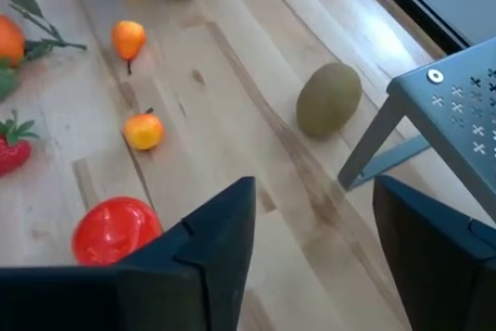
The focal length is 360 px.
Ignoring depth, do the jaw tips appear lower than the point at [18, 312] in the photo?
no
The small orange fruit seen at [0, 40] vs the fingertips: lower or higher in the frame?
higher
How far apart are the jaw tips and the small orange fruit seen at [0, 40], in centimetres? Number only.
33.1
